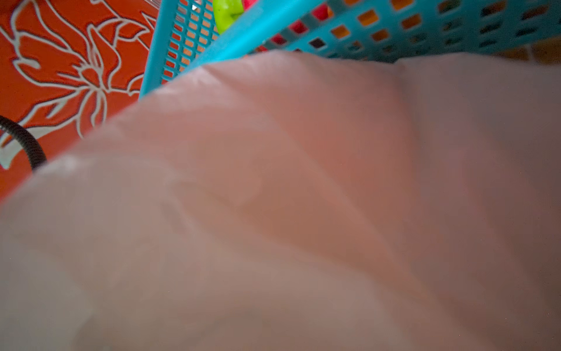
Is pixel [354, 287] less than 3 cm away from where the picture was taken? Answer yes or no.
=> No
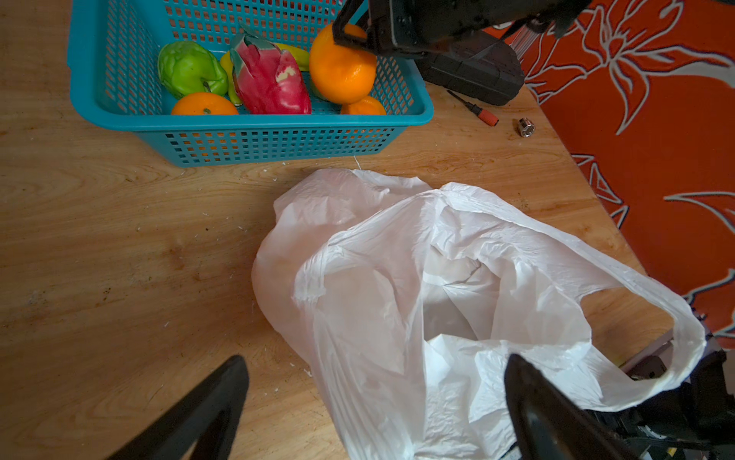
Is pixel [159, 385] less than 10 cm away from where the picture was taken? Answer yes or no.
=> No
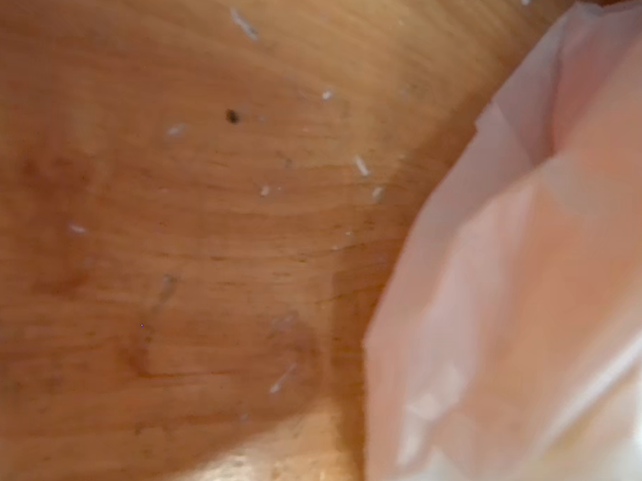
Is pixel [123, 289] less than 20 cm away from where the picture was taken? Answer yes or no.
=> Yes
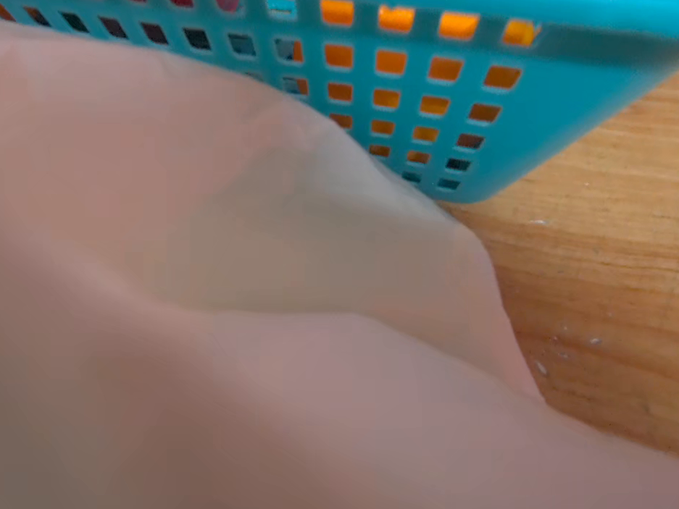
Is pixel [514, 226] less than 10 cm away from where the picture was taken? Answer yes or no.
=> No
